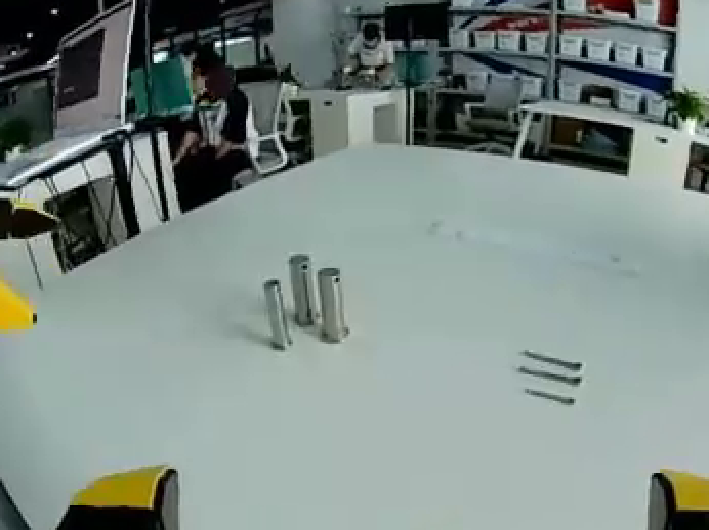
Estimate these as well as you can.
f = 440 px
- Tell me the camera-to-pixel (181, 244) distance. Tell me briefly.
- Depth: 62.5 centimetres.
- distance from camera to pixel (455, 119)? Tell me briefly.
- Its depth is about 506.1 centimetres.
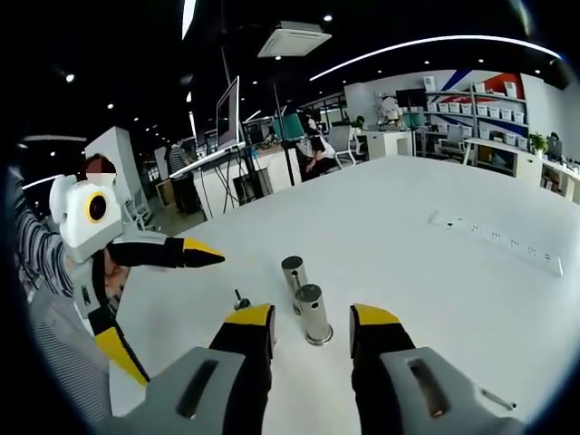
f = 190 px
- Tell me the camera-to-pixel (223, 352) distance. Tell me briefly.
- Depth: 5.9 centimetres.
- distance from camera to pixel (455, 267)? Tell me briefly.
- Its depth is about 18.4 centimetres.
